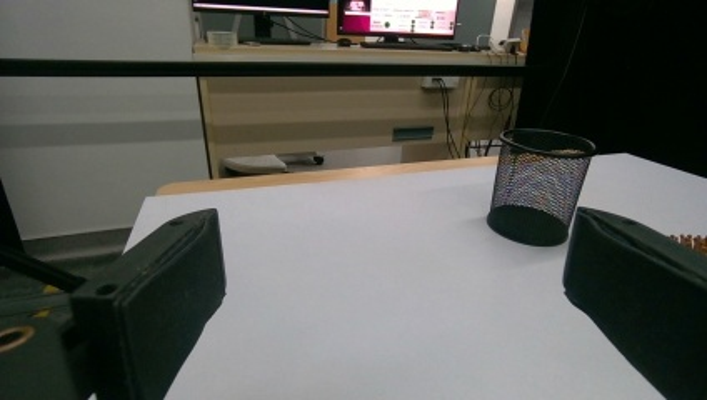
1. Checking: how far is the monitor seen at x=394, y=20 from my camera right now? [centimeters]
176
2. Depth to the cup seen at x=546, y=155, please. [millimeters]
323
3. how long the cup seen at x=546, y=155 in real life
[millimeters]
124
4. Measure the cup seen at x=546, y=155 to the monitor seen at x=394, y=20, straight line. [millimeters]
1664
